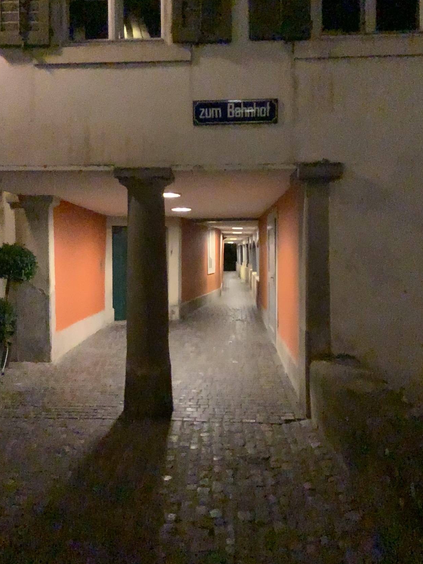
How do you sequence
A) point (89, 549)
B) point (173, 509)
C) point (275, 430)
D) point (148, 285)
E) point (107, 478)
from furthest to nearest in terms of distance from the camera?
point (148, 285), point (275, 430), point (107, 478), point (173, 509), point (89, 549)

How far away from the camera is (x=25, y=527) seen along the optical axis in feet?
9.77

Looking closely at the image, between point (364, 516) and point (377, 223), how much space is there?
102 inches

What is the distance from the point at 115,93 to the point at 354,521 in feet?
12.7

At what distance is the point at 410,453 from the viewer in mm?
2689

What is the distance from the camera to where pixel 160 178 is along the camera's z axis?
4884mm

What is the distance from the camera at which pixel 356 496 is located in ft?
9.76

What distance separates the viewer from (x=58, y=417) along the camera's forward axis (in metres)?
4.71

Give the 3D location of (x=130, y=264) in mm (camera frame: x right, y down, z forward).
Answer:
(-748, -160, 4957)

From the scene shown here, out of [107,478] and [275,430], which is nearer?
[107,478]

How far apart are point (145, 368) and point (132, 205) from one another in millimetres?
1484

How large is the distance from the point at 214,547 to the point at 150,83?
12.2 feet

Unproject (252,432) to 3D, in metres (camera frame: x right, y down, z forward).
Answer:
(0.33, 1.23, 4.43)

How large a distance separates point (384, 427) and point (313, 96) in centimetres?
300

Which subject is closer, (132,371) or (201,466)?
(201,466)

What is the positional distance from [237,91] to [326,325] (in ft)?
7.33

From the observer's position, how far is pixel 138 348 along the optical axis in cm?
491

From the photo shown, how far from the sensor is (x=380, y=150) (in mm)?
4702

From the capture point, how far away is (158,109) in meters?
4.75

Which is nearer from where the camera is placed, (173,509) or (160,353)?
(173,509)

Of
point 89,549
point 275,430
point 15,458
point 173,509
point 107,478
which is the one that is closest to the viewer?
point 89,549

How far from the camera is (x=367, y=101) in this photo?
472cm

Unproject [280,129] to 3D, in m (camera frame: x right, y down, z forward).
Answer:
(0.61, -1.35, 4.71)
